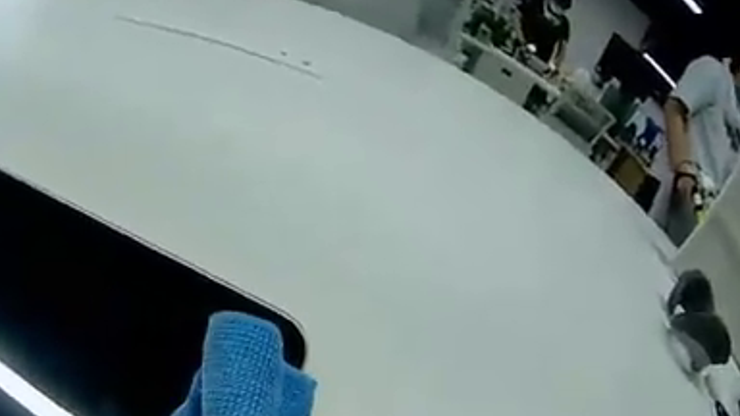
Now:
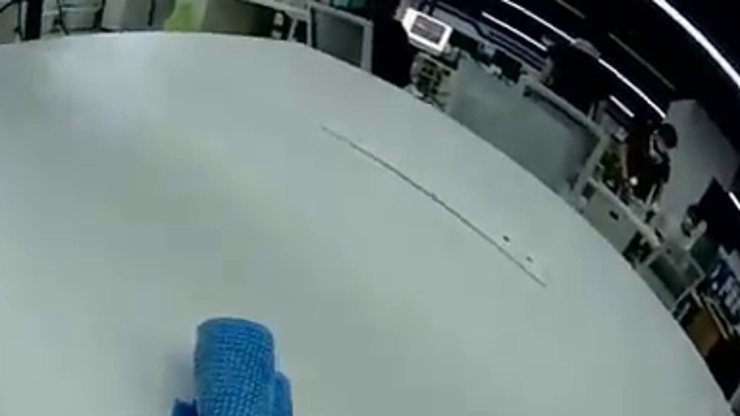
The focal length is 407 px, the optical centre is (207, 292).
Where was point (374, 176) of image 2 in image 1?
[151, 37]
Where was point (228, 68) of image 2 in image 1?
[52, 1]
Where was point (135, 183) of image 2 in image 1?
out of view
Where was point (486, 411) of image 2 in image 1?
[198, 135]
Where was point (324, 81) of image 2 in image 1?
out of view
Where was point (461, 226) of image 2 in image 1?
[232, 53]
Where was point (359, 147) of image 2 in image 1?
[147, 24]
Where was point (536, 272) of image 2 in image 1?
[318, 73]
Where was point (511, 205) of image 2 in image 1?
[318, 41]
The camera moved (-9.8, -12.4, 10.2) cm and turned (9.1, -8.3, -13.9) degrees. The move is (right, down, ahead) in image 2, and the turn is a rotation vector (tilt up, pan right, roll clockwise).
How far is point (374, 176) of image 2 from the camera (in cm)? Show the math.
Same point in image 1: (151, 37)
Lens distortion: too large to triangulate
Estimated depth: about 35.4 cm
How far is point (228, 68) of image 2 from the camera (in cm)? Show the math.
Same point in image 1: (52, 1)
Lens distortion: too large to triangulate
Estimated depth: about 53.8 cm
